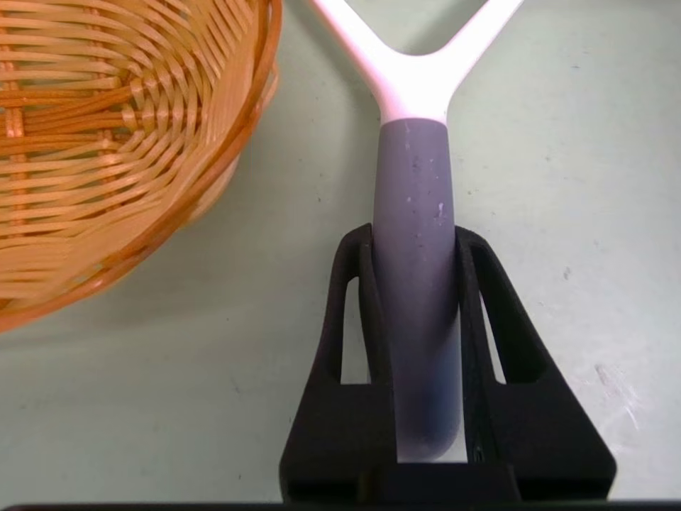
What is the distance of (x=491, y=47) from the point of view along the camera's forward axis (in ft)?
0.445

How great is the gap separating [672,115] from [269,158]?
124 mm

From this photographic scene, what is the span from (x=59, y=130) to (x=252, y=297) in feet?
0.226

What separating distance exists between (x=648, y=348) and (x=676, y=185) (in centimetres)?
5.1

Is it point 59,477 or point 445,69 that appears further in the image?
point 59,477

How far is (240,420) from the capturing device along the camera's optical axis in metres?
0.141

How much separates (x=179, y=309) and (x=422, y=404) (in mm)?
78

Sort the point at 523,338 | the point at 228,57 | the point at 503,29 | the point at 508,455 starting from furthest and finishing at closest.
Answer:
the point at 503,29 > the point at 228,57 > the point at 523,338 > the point at 508,455

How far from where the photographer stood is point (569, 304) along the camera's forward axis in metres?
0.135

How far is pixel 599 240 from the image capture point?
13.4 centimetres

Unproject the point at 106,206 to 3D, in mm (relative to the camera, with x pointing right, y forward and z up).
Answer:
(-62, 126, 13)

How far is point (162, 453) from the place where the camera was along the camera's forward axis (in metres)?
0.142

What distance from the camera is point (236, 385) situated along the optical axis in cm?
14.1

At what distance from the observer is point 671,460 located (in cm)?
13.3

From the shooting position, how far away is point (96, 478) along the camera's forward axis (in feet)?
0.470

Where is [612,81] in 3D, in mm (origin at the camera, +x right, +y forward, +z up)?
(83, 133, 53)

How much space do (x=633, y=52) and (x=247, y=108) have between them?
0.122 metres

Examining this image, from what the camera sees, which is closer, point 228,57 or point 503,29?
point 228,57

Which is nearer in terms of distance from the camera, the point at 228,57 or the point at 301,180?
the point at 228,57

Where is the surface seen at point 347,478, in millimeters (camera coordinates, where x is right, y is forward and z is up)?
(1, 64, -31)

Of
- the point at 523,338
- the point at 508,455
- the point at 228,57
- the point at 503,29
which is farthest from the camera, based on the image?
the point at 503,29

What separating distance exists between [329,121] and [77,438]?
0.123 meters

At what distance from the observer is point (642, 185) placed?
0.133 metres
